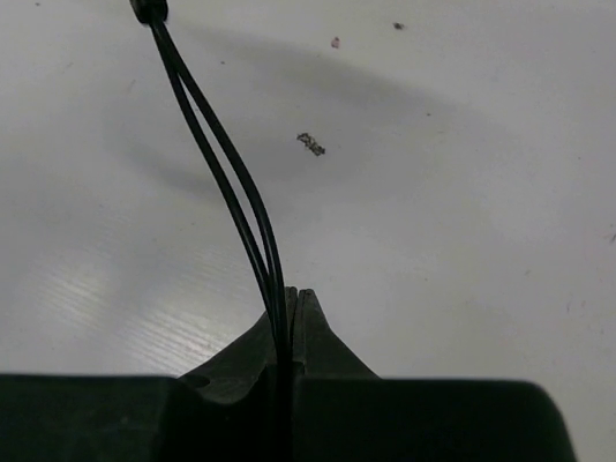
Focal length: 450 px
Guess how far the point at (x=267, y=86) is from the lens. (Unit: inches)
16.5 inches
please estimate depth for the point at (x=92, y=351)
(Unit: inches)
12.5 inches
dist the point at (x=92, y=351) to the point at (x=445, y=228)? (Unit: inches)
11.1 inches
What's the camera depth reading for the point at (x=403, y=169)? (Unit: inches)
15.2 inches
